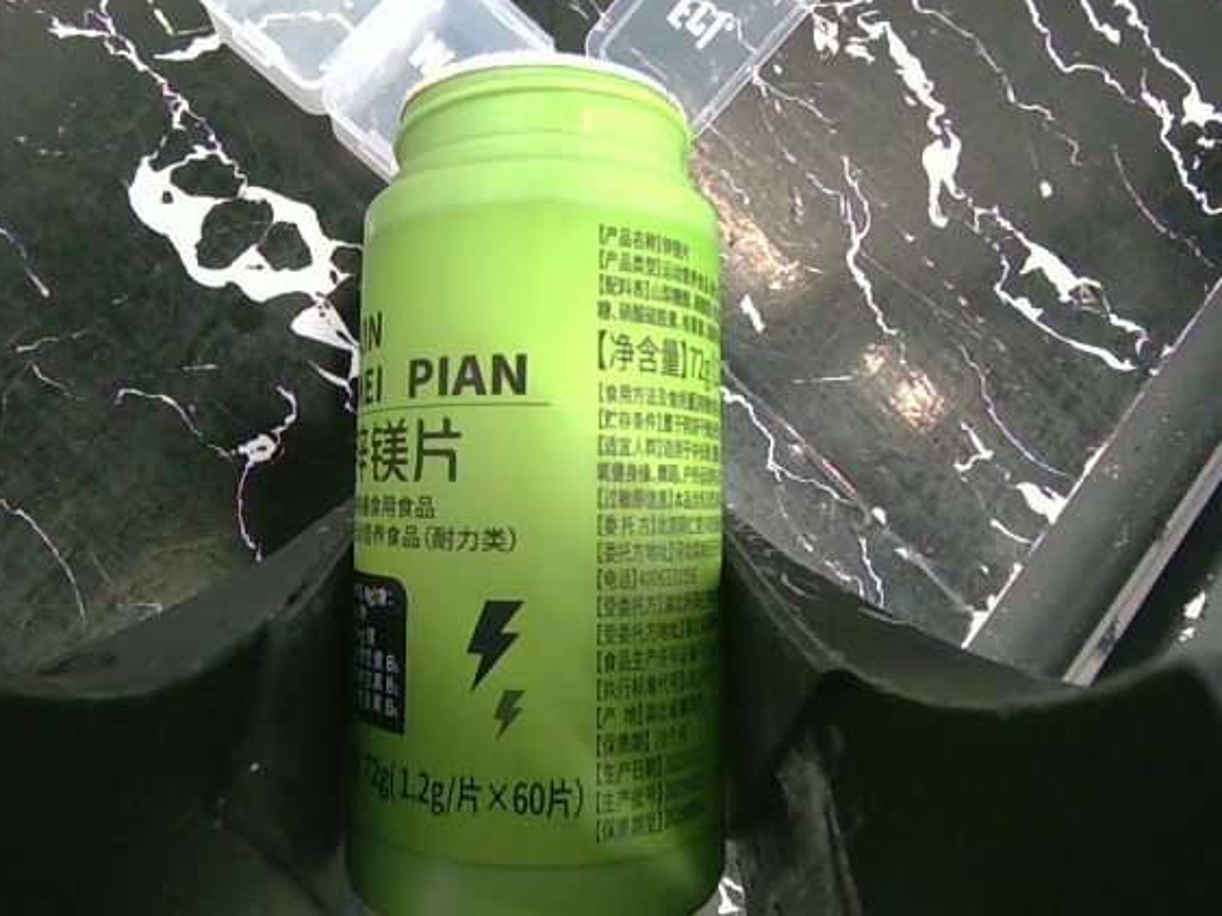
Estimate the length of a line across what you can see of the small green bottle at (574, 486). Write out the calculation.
True size ≈ 4.6 cm
Endpoints: (357, 486), (721, 486)
Apparent size = 721 - 357 = 364 px
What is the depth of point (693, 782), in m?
0.099
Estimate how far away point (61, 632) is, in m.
0.155
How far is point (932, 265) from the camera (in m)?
0.199
